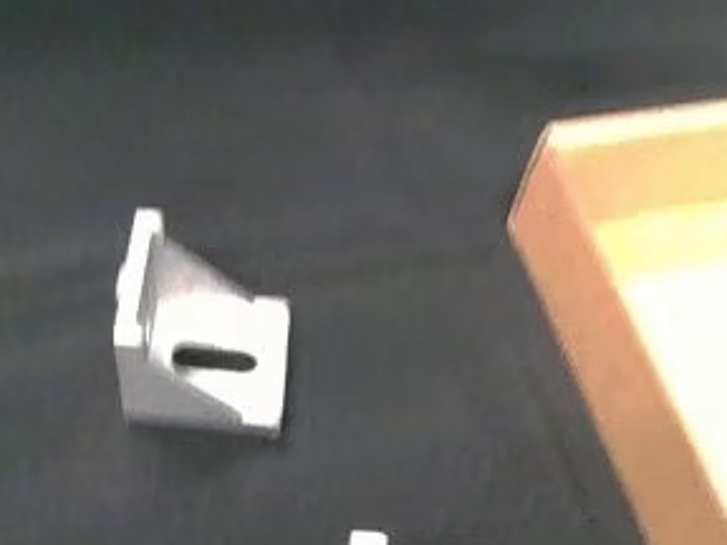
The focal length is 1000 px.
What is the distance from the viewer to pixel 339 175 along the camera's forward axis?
301 millimetres

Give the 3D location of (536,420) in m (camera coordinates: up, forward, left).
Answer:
(-0.038, 0.263, -0.044)

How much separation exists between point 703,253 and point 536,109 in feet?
0.228

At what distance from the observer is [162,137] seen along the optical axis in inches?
11.76

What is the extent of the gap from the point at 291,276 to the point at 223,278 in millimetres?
26

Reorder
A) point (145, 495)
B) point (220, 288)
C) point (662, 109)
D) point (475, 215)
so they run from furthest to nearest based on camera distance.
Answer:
point (662, 109) > point (475, 215) > point (220, 288) > point (145, 495)

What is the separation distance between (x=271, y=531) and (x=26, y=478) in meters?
0.060

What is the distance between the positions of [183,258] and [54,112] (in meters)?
0.086

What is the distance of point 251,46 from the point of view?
326mm

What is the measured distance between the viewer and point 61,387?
0.247m

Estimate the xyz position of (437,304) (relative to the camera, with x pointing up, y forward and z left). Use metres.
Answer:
(-0.009, 0.279, -0.020)

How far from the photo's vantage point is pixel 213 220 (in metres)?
0.284

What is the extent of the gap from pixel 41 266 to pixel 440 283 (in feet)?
0.364

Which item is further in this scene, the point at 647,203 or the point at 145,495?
the point at 647,203

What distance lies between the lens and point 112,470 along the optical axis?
0.236 meters

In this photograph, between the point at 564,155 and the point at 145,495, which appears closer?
the point at 145,495

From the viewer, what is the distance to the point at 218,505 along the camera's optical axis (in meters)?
0.236

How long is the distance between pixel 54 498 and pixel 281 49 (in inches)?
6.55

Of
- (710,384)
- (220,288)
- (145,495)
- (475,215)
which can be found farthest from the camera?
(475,215)

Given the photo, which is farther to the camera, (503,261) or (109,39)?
(109,39)

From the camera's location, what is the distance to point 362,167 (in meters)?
0.303

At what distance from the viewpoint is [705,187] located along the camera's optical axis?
30.7 cm

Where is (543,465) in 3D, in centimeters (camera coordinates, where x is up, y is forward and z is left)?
(-4.9, 25.6, -4.5)
